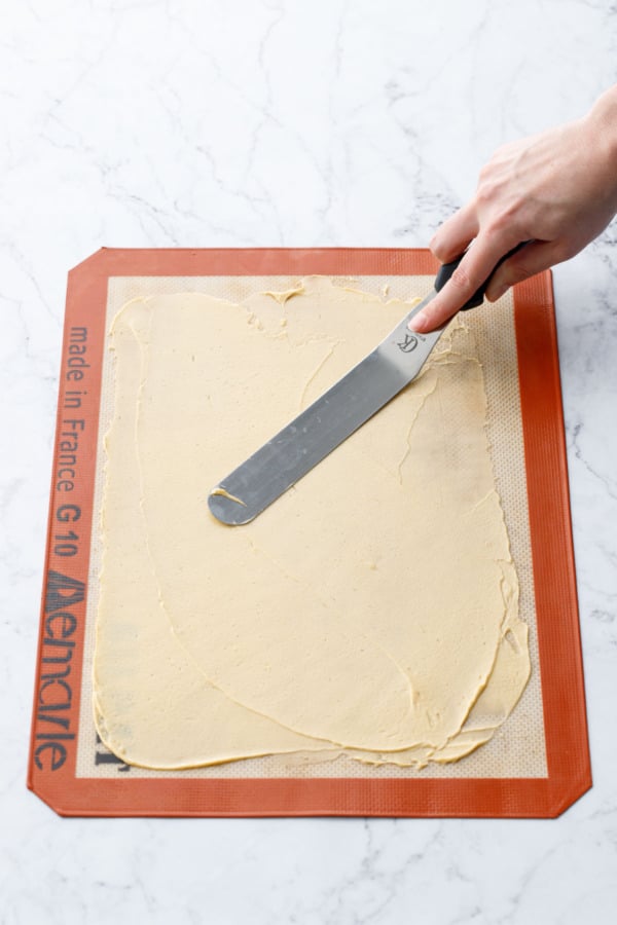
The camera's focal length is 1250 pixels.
The actual distance between the surface at column 439, row 444 and the silicone baking mat @ column 530, row 512 is close to 65 millimetres.
The offset spatula appears at a camera distance of 721 millimetres.
The camera is separated from the surface at column 342, row 709 by 679 millimetres.
From the surface at column 597, row 200 to the offset spatula @ column 331, row 417 it is 190 millimetres.
Measured in 3D, the distance from the surface at column 342, row 709 to the surface at column 79, row 540 is 177 millimetres.
Relative to the camera, the silicone baking mat sits at a depth of 714 millimetres.
